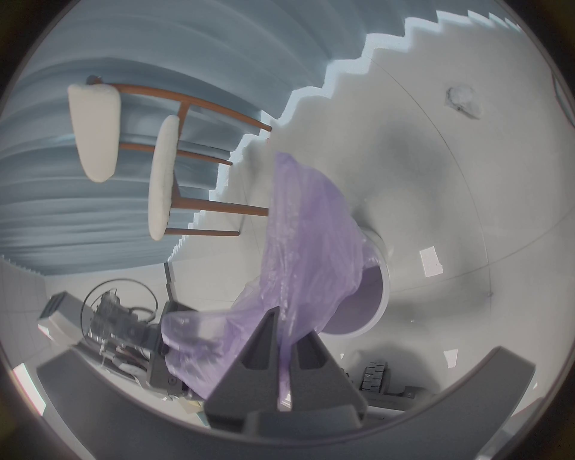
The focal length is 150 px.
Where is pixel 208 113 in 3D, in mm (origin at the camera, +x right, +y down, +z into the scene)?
(-294, -434, 455)

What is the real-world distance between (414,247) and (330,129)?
0.450 m

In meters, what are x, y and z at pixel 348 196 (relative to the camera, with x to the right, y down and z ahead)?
(0.185, -0.104, 0.455)

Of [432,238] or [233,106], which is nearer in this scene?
[432,238]

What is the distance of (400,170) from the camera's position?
1.152 ft

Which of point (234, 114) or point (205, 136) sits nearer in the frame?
point (234, 114)

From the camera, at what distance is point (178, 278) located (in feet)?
6.611

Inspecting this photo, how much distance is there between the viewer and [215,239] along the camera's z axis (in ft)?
3.404

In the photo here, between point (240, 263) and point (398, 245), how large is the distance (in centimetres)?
75.1

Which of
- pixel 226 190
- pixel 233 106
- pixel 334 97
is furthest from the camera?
pixel 226 190

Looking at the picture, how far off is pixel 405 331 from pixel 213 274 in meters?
1.188

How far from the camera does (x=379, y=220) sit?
0.402m

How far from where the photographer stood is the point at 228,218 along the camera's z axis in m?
0.903

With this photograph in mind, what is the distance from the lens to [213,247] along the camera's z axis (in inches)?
41.69

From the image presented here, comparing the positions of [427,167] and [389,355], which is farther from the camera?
[389,355]

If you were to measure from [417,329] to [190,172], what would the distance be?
1.211 m

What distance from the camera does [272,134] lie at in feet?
2.106

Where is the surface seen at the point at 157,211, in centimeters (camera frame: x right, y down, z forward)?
(-29.2, -4.3, 28.6)

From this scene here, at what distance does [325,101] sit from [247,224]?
0.640 metres

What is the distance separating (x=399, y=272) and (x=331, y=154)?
41.3 centimetres

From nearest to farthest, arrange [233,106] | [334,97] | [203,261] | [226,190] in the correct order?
[334,97] → [233,106] → [226,190] → [203,261]

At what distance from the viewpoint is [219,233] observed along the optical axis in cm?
71.6

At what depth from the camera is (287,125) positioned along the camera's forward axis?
0.581 metres
